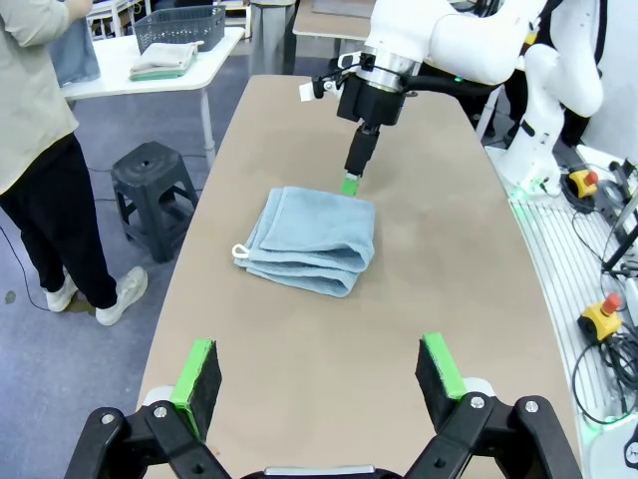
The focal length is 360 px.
Question: Please report the distance between the lens and the black stool at (x=150, y=189). Answer in m. Tell me briefly.
Answer: Close to 1.293 m.

Question: Given 0.3 m, is the spot at pixel (x=360, y=385) nearer the camera than that?
Answer: no

Question: The dark grey basket at (x=178, y=25) closer than the spot at pixel (x=465, y=398)?
Answer: no

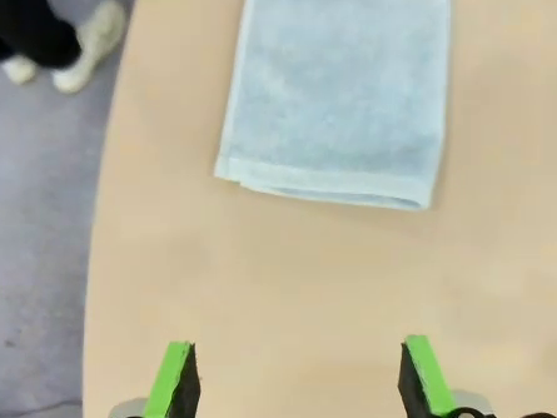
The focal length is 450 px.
Question: Please report the distance between the lens and the towel at (x=339, y=64). Answer in m. Tell me briefly.
Answer: Close to 0.369 m.

Question: Given 0.6 m, is the spot at pixel (x=262, y=81) nearer the camera than that?
Answer: yes

Question: The spot at pixel (x=384, y=18) closer than the spot at pixel (x=90, y=192)?
Answer: yes

